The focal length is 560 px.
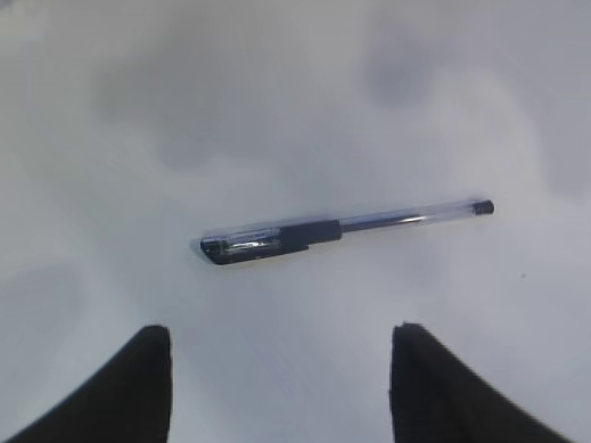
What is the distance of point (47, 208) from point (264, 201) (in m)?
0.10

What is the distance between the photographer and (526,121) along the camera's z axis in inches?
12.11

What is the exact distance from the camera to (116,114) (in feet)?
0.86

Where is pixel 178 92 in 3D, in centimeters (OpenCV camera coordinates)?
(-5.7, -6.2, 26.8)

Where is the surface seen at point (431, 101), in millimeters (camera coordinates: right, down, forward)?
(71, -63, 296)

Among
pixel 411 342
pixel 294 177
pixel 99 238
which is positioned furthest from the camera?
pixel 294 177

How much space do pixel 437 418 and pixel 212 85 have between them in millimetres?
214

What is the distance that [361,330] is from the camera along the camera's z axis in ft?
0.91

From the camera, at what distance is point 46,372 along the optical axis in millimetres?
244

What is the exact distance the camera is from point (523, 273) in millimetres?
298

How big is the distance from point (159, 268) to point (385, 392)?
0.12 m

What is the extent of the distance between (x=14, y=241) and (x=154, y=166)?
0.230ft

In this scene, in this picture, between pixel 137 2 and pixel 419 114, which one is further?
pixel 419 114

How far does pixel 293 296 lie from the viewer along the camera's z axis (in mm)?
270

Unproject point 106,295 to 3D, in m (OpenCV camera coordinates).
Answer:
(-0.086, 0.034, 0.252)

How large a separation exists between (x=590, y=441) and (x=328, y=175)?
7.59 inches

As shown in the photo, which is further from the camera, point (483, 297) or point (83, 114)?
point (483, 297)

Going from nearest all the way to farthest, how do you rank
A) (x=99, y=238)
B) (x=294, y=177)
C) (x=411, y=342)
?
(x=411, y=342), (x=99, y=238), (x=294, y=177)

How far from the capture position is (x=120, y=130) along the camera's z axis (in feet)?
0.85

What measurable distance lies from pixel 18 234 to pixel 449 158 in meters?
0.21

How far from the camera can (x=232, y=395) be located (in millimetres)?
260

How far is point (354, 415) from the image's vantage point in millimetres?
272

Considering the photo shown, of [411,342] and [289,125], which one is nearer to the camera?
[411,342]
